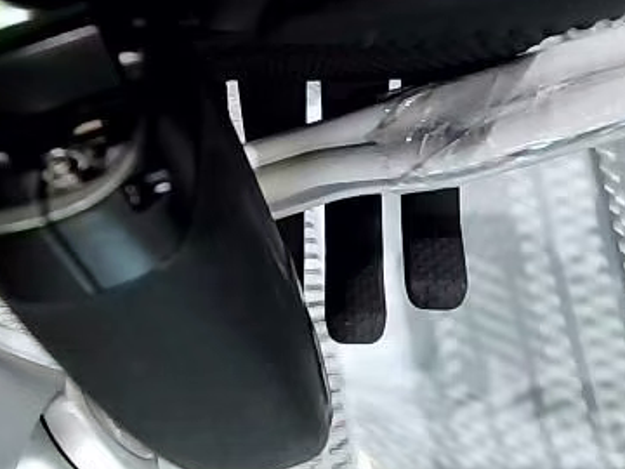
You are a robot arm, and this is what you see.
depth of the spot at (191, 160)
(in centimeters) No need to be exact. 6 centimeters.
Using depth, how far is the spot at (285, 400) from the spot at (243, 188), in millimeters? 36 millimeters.
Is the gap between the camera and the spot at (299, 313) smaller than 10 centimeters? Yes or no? Yes.
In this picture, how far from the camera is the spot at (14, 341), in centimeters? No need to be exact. 24 centimeters.
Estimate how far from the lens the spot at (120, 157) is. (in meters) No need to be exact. 0.05 meters.
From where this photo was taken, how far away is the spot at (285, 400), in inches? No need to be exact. 3 inches.
